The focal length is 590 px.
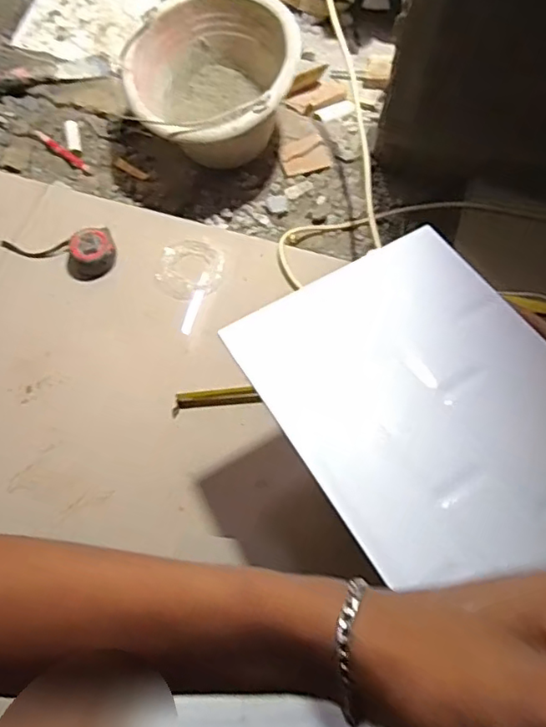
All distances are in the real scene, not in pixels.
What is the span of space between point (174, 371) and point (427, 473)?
0.380 m

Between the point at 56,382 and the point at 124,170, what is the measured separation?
0.389 metres

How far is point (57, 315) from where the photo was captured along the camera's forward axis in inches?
30.43

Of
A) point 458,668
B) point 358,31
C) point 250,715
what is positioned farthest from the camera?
point 358,31

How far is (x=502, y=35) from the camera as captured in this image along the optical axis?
668mm

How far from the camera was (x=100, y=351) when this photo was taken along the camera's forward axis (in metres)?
0.758

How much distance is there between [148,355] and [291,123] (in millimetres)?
462

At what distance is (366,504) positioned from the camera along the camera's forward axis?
18.40 inches

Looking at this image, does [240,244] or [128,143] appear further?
[128,143]

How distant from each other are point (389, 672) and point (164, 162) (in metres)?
0.896

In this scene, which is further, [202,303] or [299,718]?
[202,303]

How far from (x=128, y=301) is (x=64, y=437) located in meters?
0.197

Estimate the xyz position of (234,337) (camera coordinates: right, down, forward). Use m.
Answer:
(-0.036, -0.024, 0.545)

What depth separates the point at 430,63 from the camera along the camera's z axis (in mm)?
726

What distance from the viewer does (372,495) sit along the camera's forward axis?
1.547 feet

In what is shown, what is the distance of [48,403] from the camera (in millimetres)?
728

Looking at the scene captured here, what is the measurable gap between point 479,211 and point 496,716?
781mm

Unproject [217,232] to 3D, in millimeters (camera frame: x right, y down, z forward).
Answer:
(-79, -185, 831)

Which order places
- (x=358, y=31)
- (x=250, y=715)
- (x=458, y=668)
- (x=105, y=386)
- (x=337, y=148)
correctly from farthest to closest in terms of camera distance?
(x=358, y=31) > (x=337, y=148) > (x=105, y=386) > (x=250, y=715) > (x=458, y=668)

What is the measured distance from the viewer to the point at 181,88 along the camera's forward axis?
932 millimetres

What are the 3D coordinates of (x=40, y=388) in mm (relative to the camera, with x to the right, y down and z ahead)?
(-290, 31, 734)

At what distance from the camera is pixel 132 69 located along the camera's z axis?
83.3 centimetres

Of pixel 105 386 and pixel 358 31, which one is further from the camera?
pixel 358 31
